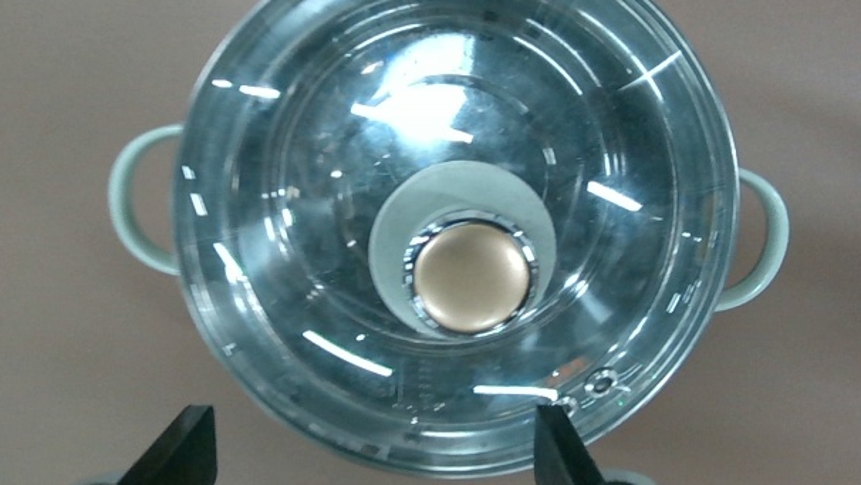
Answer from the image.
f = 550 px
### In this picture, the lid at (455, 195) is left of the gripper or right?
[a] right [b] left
a

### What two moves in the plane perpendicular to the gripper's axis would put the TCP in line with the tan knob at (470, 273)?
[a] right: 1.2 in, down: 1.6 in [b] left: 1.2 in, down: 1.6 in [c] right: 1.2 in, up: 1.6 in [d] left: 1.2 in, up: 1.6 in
c

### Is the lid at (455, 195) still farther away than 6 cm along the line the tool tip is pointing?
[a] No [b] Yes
a

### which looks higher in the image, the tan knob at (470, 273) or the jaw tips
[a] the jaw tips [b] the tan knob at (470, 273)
b

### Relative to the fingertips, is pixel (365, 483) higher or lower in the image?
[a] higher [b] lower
b

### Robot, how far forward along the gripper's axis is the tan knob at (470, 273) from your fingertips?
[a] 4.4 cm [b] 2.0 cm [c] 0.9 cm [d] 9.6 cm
b

